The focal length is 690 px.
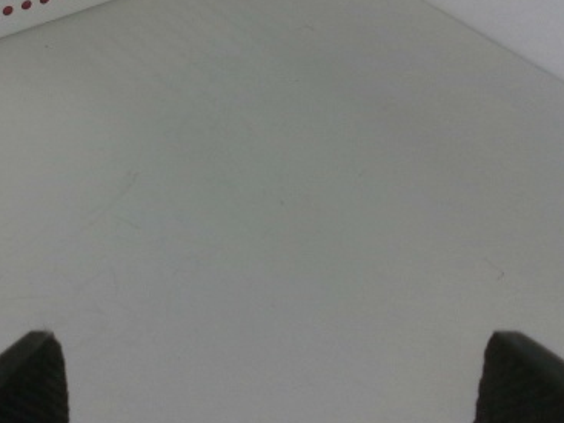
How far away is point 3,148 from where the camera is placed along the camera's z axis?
48.2 cm

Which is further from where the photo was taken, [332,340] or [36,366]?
[332,340]

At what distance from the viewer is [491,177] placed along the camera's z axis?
51.7 cm

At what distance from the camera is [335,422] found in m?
0.380

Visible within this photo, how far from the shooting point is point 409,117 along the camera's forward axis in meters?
0.552

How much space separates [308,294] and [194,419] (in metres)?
0.105

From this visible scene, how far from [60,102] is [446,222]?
0.973 feet

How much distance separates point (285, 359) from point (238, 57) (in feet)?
0.923

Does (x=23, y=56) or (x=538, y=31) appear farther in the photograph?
(x=538, y=31)

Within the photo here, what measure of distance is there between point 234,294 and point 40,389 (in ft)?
1.061

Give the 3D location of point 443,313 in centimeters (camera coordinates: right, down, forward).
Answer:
(9.8, 6.2, 43.4)

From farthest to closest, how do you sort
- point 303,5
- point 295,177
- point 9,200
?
point 303,5
point 295,177
point 9,200

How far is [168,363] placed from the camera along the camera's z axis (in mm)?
390

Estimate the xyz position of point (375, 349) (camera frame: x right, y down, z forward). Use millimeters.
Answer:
(54, 80, 412)

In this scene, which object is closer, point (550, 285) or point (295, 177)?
point (550, 285)

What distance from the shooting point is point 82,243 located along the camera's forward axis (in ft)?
1.431

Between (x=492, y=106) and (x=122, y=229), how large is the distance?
31.5 cm

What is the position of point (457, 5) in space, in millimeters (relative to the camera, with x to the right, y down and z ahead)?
(158, -187, 638)

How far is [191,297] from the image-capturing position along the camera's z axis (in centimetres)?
42.1

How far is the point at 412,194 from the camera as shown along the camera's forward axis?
1.630 feet

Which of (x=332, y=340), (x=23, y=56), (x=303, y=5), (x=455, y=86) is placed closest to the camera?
(x=332, y=340)

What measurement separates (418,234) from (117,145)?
221 millimetres

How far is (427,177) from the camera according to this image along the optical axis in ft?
1.674
